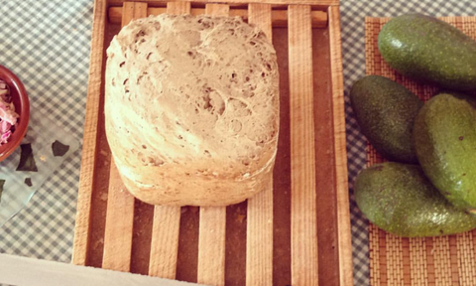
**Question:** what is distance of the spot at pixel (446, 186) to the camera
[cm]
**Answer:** 61.7

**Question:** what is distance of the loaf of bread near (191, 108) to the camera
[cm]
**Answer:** 59.4

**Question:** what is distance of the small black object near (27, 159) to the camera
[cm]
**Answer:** 68.7

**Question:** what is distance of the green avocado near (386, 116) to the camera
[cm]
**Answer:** 65.8

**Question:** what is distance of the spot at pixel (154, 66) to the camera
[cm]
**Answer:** 60.0

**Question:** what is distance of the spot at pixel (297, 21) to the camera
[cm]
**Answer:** 70.2

